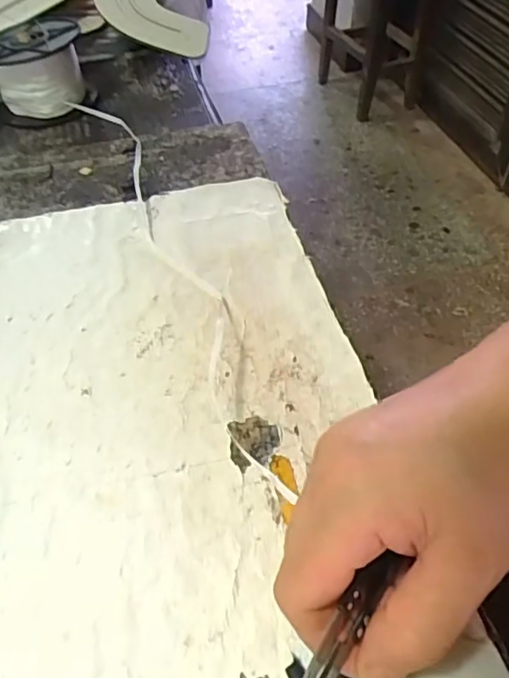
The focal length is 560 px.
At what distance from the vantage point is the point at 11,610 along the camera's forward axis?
8.98 inches

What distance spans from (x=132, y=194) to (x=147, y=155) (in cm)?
6.0

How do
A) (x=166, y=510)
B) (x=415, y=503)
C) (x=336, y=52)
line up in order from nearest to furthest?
(x=415, y=503) → (x=166, y=510) → (x=336, y=52)

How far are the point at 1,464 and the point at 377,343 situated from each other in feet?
3.728

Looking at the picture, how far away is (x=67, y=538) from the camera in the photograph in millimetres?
249

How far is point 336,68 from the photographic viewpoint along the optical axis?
85.64 inches

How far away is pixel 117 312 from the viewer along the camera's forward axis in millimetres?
336

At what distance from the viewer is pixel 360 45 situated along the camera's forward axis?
6.765 feet

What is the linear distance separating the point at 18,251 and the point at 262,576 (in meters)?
0.267

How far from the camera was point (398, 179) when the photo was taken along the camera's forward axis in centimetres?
176.7

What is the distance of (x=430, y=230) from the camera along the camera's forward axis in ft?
5.204

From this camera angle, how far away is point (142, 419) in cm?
28.9

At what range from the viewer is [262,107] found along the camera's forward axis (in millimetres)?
2154

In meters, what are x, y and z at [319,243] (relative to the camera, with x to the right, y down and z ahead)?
(0.176, -0.261, 1.550)

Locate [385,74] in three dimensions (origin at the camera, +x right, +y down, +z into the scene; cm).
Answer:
(47.1, -95.1, 204.1)

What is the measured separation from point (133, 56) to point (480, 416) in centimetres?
55.9

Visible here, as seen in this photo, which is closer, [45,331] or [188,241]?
[45,331]

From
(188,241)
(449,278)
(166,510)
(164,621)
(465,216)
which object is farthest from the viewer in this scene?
(465,216)

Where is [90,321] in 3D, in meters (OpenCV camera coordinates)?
(-0.097, -0.011, 0.332)

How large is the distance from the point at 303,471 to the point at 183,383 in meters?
0.081

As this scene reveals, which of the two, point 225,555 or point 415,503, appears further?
point 225,555

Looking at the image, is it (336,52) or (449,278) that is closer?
(449,278)

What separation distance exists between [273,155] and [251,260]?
1629 mm
